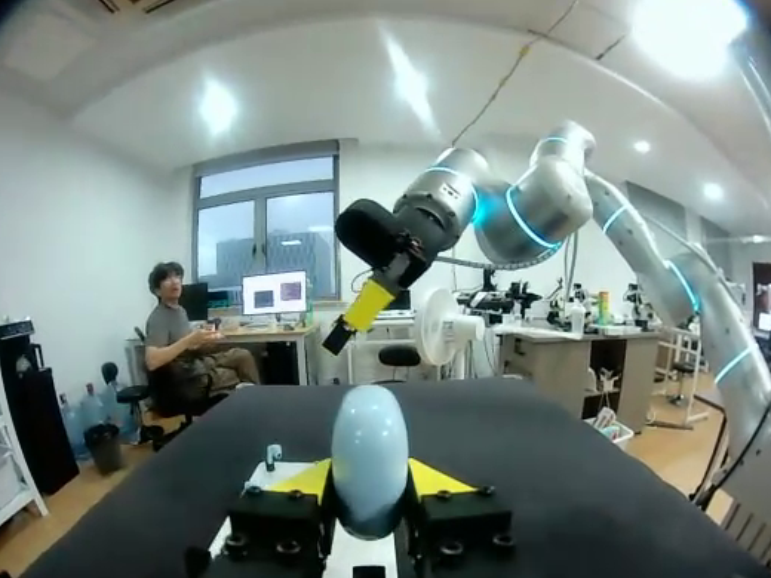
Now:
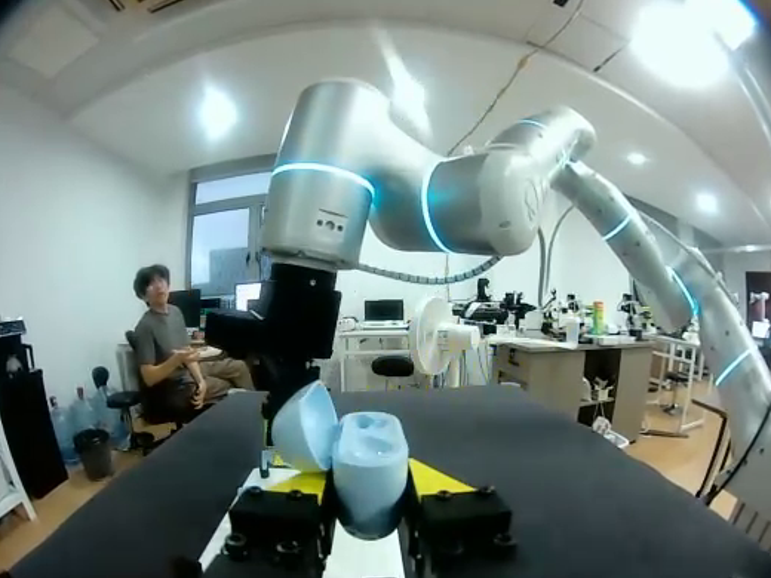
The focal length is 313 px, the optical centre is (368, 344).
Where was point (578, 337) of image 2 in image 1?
[584, 327]
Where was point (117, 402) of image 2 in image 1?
[127, 397]
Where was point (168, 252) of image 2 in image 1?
[175, 246]
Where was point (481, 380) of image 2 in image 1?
[487, 370]
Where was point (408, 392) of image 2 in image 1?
[414, 384]
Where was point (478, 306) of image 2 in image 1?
[484, 295]
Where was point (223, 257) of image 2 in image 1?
[229, 248]
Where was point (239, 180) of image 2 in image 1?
[243, 172]
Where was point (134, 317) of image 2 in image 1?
[144, 312]
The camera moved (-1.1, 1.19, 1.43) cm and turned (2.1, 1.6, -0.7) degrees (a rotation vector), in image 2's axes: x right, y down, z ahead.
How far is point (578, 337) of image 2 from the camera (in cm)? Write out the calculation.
Same point in image 1: (584, 327)
Lens distortion: too large to triangulate
Depth ≈ 143.8 cm
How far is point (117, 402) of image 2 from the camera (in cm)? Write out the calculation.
Same point in image 1: (127, 397)
Lens distortion: too large to triangulate
Depth ≈ 157.0 cm
